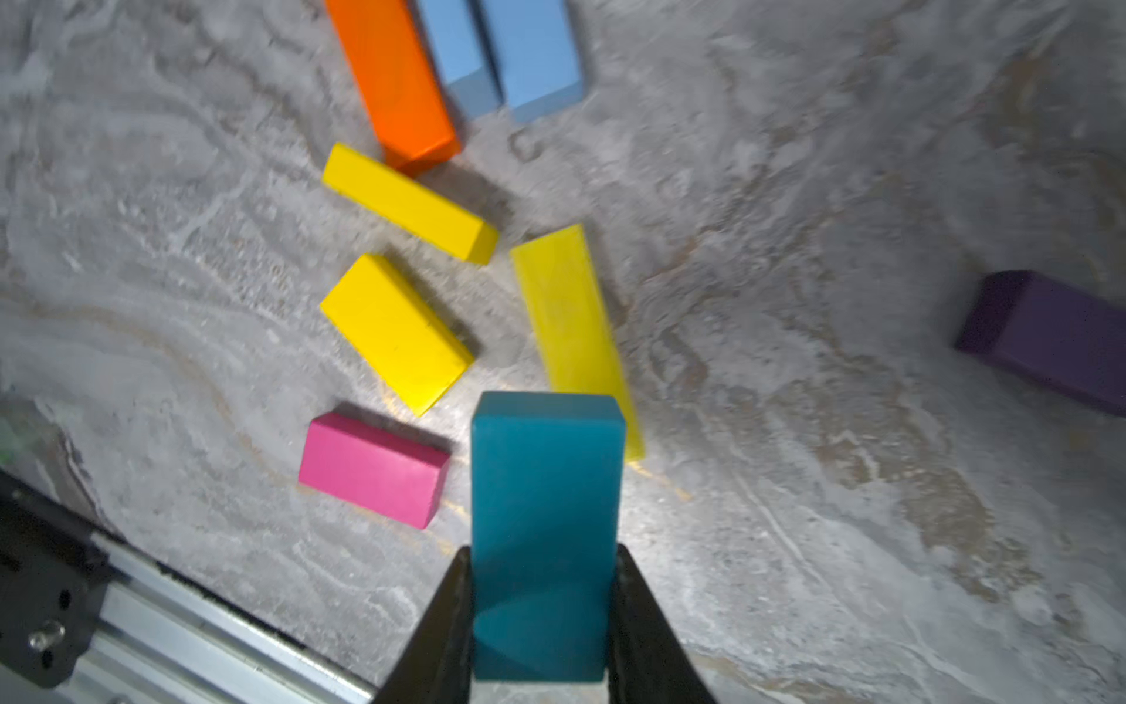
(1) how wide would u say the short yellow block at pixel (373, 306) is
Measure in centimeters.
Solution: approx. 3.2 cm
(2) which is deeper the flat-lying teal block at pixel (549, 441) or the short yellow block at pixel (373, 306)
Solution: the short yellow block
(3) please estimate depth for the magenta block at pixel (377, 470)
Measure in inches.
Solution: approx. 6.7 in
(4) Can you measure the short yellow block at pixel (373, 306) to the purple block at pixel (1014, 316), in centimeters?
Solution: approx. 23.6 cm
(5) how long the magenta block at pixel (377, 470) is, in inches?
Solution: approx. 2.5 in
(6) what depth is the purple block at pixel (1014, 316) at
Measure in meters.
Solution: approx. 0.138 m
